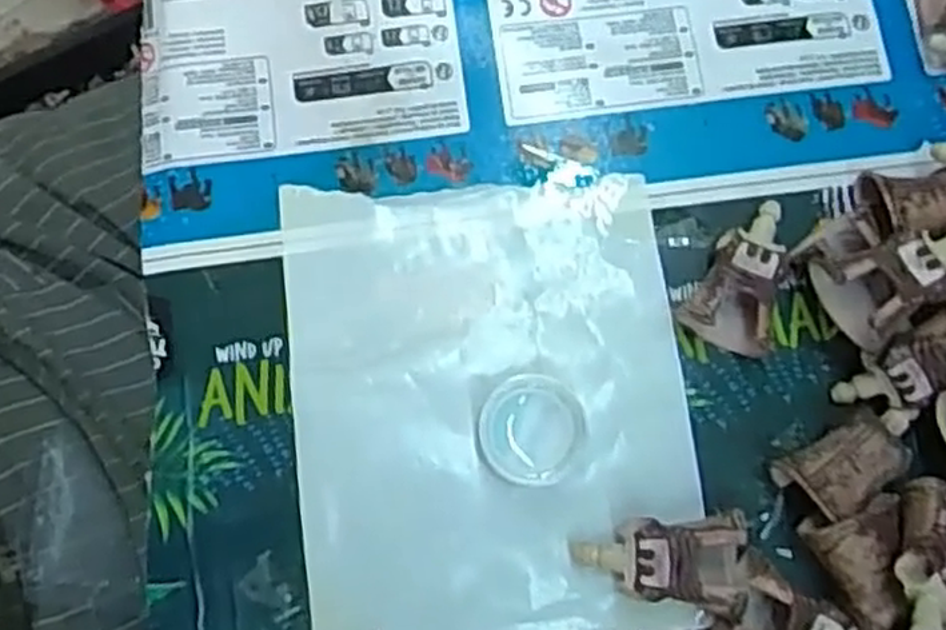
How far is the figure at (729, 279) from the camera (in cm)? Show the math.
Endpoints: (769, 199), (740, 355)
True size ≈ 5.0 cm
Size in pixels = √((769 − 740)² + (355 − 199)²) = 159 px
Focal length ≈ 940 px
Depth = focal length × true size ÷ size in pixels = 940 × 5.0 ÷ 159 = 29.6 cm
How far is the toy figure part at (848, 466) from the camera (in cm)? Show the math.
Endpoints: (777, 486), (884, 425)
True size ≈ 3.7 cm
Size in pixels = √((884 − 777)² + (486 − 425)²) = 123 px
Depth = focal length × true size ÷ size in pixels = 940 × 3.7 ÷ 123 = 28.3 cm
